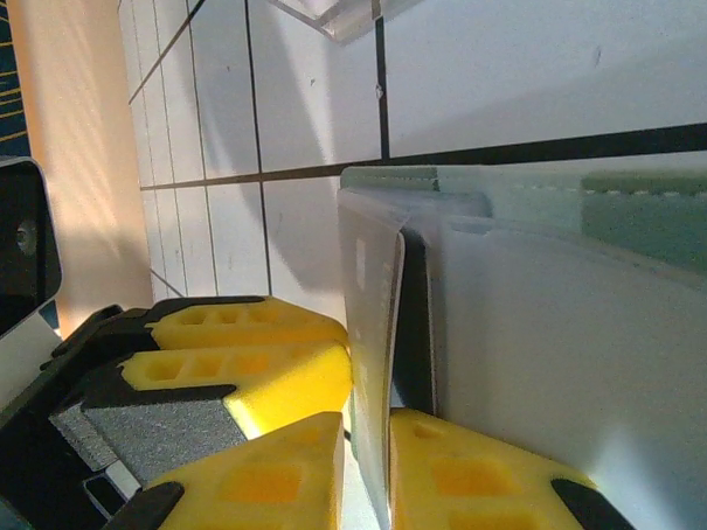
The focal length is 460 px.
What's the distance to the surface at (x=687, y=180) from the camera position (inches)? Digits only.
Answer:
2.6
What's the distance to the surface at (x=240, y=416) from the camera position (inches)? Digits only.
Answer:
4.4
What's the distance to the surface at (x=108, y=348) from the camera position (inches)? Digits only.
Answer:
5.8
